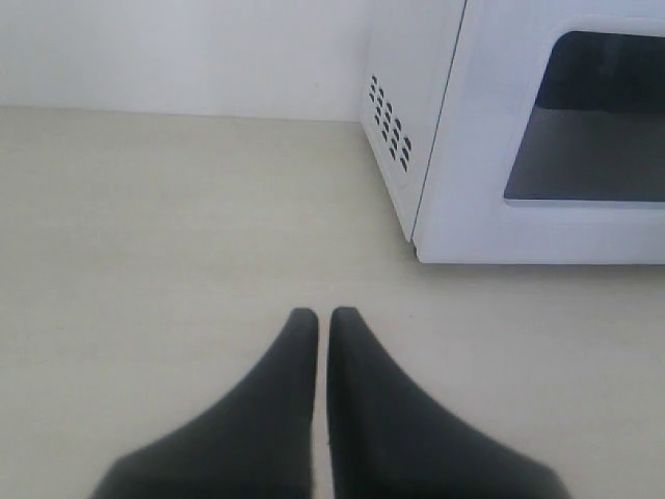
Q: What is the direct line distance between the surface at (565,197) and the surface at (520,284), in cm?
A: 8.1 centimeters
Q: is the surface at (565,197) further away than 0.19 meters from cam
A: yes
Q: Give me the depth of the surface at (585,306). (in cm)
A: 41.3 centimeters
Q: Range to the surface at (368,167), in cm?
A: 57.4 centimeters
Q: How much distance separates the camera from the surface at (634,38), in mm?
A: 328 millimeters
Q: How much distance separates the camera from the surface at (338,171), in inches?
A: 22.2 inches
